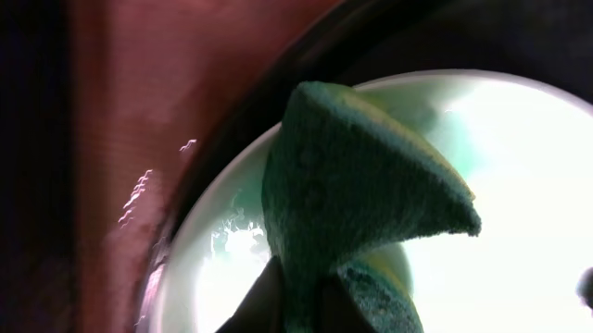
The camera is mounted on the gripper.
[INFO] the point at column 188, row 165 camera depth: 11.0 cm
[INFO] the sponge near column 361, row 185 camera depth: 8.0 cm
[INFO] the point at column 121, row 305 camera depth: 12.0 cm
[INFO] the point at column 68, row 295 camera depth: 11.8 cm
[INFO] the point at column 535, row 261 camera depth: 12.3 cm
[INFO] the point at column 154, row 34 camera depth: 9.9 cm
